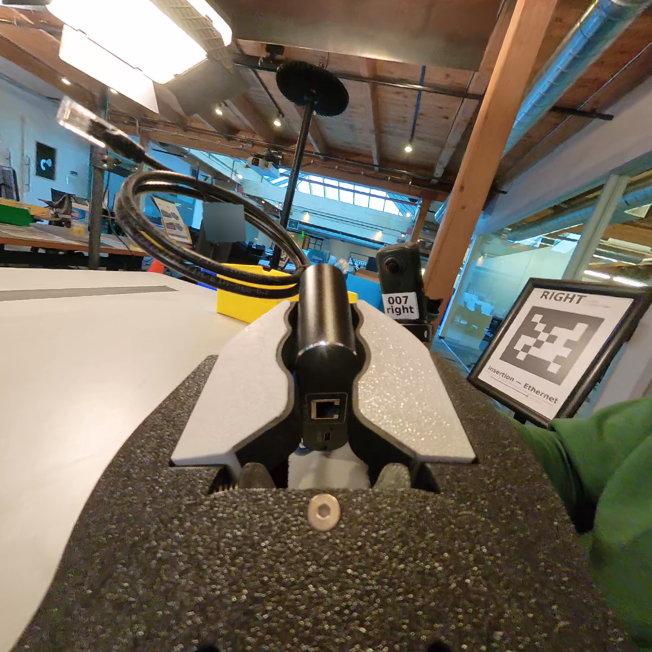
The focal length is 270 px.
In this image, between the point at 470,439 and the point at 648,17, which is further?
the point at 648,17

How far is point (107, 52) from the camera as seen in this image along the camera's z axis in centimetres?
57.9

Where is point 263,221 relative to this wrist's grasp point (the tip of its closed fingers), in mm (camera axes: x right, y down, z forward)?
(-35, -49, 13)

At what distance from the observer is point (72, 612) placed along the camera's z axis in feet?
0.135

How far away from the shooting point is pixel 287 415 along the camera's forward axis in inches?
2.82

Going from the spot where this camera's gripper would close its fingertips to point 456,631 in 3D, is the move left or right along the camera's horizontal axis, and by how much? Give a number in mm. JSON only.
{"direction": "right", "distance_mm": 18}

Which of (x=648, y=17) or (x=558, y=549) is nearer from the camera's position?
(x=558, y=549)

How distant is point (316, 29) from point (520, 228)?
404.3 centimetres

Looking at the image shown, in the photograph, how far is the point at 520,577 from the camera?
0.138ft

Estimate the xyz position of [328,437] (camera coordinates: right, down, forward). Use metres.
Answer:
(0.001, 0.045, 0.111)

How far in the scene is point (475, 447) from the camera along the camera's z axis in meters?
0.065

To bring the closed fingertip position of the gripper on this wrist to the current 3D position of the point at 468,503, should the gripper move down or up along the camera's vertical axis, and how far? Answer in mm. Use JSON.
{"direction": "down", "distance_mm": 45}

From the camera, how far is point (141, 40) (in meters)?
0.548

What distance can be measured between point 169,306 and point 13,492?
444 millimetres

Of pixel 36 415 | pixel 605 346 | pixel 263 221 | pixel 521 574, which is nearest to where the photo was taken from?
pixel 521 574

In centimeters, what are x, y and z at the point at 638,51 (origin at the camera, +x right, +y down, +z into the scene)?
(268.0, -235.7, 234.5)

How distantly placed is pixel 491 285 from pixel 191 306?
190.50 inches

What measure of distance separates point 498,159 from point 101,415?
202.2cm

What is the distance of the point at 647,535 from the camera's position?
0.220 m

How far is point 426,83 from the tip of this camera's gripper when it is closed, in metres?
4.561

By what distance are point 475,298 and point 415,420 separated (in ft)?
18.016

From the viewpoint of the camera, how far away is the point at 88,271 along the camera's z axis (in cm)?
63.4

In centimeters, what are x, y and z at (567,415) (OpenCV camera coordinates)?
(44.6, 16.5, 50.5)

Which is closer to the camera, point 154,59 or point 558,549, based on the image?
point 558,549

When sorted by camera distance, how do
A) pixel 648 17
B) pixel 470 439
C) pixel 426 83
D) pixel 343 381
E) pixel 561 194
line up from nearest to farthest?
pixel 470 439 → pixel 343 381 → pixel 648 17 → pixel 561 194 → pixel 426 83

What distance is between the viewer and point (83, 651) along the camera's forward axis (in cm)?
3.6

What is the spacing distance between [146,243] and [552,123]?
201.71 inches
